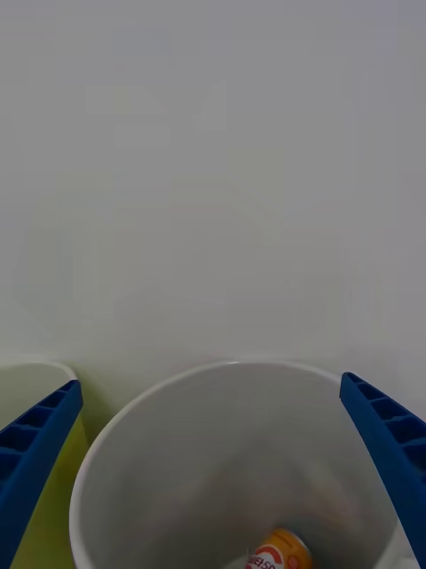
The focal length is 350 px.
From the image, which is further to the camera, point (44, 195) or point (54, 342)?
point (54, 342)

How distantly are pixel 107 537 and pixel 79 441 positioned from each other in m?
0.116

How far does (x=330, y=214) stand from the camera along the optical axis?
0.265 metres

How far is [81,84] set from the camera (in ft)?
0.881

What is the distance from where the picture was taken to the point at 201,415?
31.4cm

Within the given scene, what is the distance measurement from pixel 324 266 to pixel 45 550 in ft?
1.058

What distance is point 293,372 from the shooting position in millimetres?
297

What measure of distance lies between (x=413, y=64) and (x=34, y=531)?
0.434 meters

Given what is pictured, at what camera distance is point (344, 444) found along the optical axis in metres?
0.270

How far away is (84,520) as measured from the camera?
8.18 inches

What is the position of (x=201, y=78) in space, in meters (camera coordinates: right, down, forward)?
(-0.007, -0.151, 0.253)

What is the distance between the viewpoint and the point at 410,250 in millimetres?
257

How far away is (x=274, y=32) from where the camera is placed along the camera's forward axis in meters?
0.233

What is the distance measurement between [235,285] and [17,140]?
22.2 centimetres

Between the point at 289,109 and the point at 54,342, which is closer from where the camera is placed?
the point at 289,109

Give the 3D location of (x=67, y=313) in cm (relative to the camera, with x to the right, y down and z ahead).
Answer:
(-14.2, 2.8, 34.3)

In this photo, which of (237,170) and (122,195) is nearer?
(237,170)
